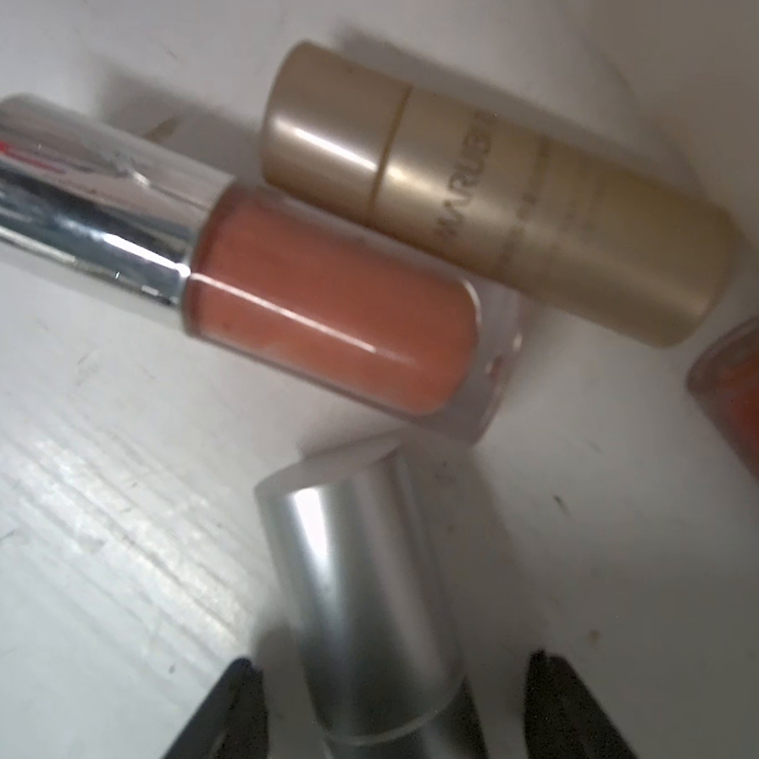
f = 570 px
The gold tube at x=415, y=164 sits 7.6cm from the camera.
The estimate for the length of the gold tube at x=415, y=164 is 6.5cm.
